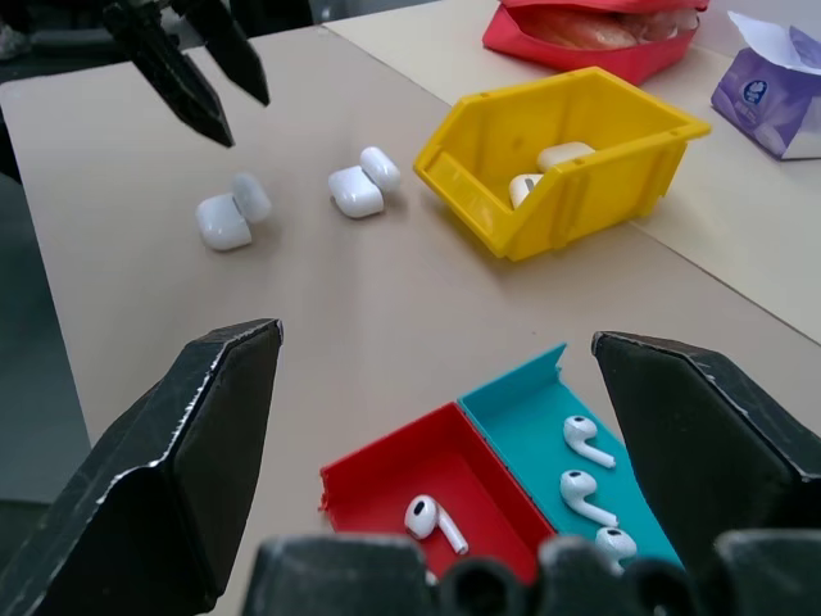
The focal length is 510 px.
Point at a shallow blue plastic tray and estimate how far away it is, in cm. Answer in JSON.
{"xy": [520, 411], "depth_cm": 26.8}
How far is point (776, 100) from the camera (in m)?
0.446
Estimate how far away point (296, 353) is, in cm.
29.6
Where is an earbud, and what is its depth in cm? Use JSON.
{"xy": [580, 429], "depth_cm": 25.1}
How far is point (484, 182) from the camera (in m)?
0.417
